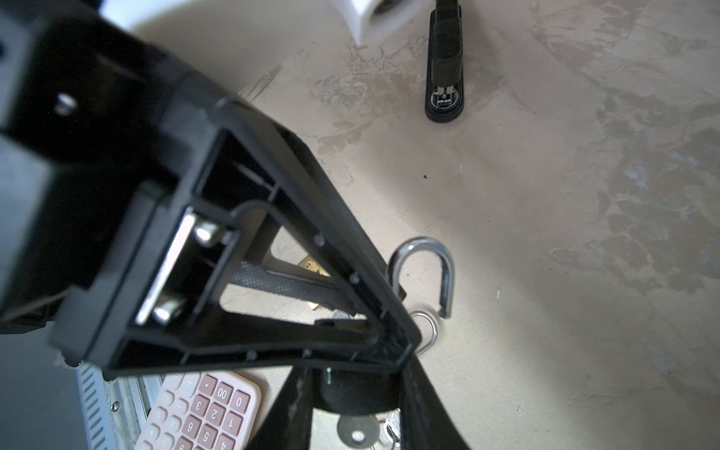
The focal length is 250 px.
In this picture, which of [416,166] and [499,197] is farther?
[416,166]

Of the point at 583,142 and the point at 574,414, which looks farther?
the point at 583,142

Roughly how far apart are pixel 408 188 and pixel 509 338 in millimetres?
155

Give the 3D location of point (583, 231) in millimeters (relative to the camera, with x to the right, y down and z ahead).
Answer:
(193, 8, 215)

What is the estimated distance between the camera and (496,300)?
219mm

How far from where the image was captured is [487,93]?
278mm

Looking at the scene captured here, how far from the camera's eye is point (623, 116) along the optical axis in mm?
232

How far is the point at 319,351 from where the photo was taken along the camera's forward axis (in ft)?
0.27

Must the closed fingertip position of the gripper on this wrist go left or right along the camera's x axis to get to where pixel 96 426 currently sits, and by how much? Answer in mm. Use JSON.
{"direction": "left", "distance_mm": 305}

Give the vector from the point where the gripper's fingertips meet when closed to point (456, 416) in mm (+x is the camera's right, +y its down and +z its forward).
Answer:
(82, 96, 110)

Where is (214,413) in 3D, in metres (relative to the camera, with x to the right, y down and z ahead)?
(-0.137, 0.173, 0.245)

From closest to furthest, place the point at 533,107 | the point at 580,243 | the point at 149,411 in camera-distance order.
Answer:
the point at 580,243
the point at 533,107
the point at 149,411

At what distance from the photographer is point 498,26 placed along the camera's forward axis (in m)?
0.30

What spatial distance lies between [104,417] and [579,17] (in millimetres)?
685

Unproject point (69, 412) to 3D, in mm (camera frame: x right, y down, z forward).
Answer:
(-359, 223, 316)

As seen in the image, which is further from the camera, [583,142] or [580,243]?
[583,142]

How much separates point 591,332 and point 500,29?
1.015 ft

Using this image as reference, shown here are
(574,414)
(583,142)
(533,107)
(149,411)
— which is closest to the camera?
(574,414)

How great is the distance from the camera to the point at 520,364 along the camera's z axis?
0.20 metres

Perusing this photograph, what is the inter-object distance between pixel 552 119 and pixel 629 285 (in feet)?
0.50

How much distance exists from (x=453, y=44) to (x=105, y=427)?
541 mm

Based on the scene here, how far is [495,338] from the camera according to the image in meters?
0.21

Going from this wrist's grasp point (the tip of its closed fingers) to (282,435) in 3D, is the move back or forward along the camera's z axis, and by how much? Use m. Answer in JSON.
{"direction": "back", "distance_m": 0.035}

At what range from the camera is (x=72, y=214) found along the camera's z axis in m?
0.05

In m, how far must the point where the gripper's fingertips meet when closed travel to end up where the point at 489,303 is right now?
0.17

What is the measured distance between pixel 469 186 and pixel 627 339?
0.16 metres

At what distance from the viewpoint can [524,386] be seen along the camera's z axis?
0.647 ft
